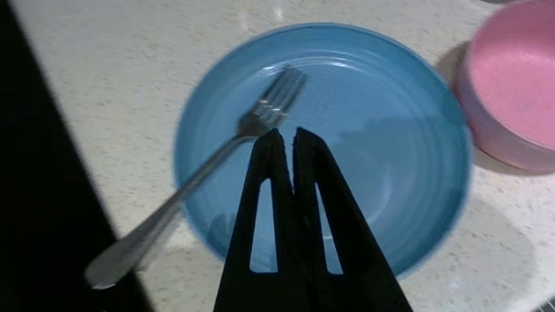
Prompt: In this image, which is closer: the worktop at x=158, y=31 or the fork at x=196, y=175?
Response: fork

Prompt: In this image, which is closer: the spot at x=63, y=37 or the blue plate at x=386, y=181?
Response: blue plate at x=386, y=181

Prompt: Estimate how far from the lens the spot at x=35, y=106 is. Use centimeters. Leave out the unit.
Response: 34.1

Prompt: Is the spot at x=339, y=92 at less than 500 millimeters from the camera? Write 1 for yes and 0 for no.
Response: 1

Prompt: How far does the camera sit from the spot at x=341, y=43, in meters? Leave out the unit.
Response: 0.334

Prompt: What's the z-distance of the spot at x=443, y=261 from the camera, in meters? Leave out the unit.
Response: 0.287

